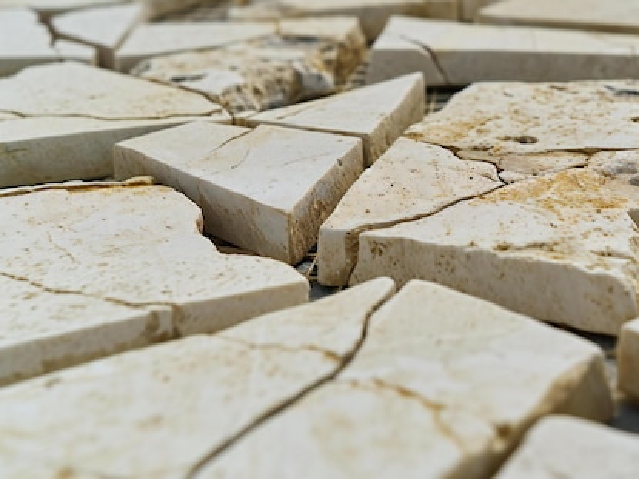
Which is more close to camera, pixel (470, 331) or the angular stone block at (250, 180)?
pixel (470, 331)
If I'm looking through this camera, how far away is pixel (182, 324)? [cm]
52.1
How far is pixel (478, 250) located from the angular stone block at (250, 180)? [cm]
10.4
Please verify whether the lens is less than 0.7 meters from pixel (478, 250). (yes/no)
Yes.
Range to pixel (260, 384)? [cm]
48.4
